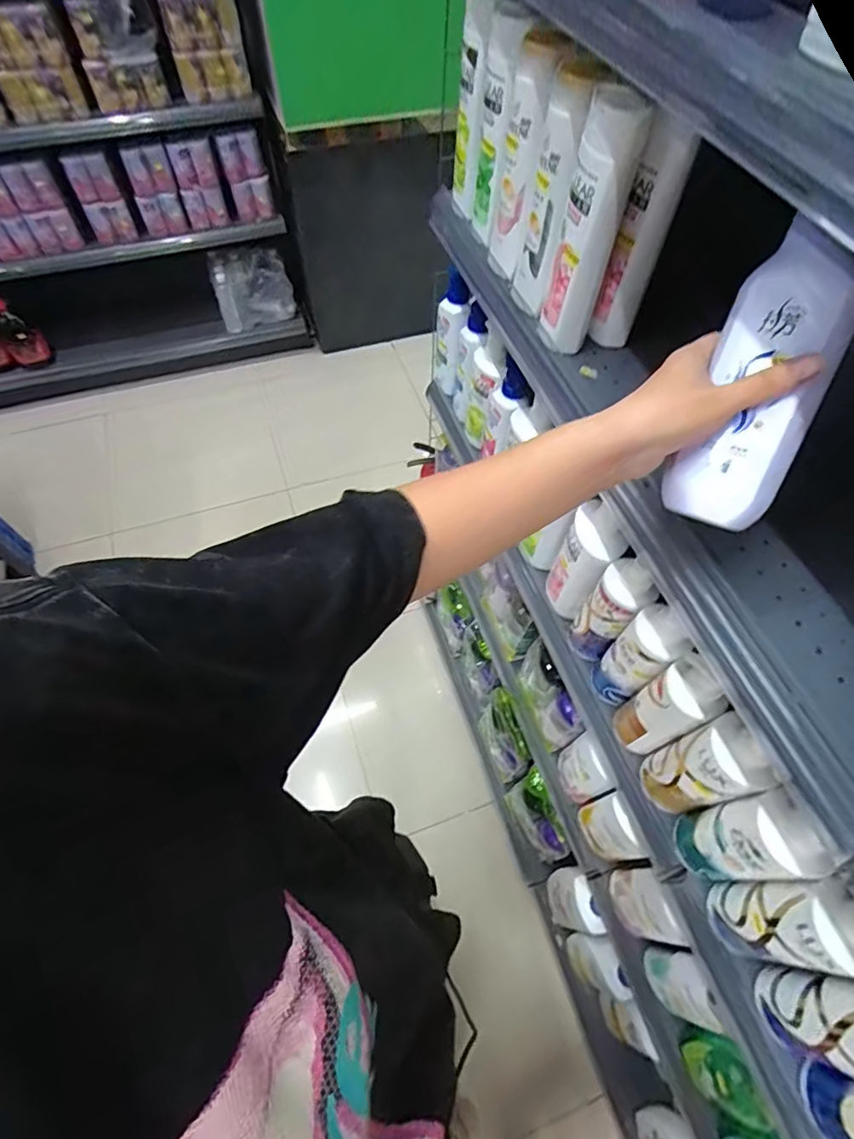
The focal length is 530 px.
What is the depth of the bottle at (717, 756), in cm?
59.0
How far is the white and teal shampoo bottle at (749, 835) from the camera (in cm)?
54.8
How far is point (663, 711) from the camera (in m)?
0.600
